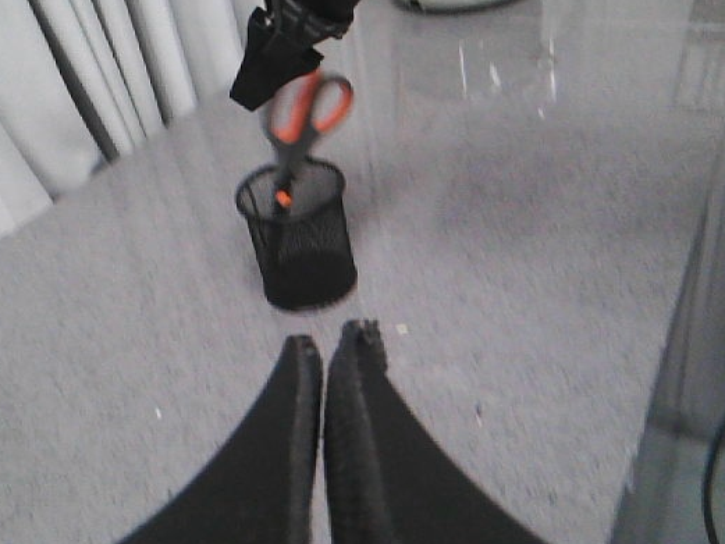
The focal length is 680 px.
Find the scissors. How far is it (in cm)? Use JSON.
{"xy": [294, 137], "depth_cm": 51.0}
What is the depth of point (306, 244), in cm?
53.0
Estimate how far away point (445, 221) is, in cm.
63.5
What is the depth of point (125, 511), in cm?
42.9
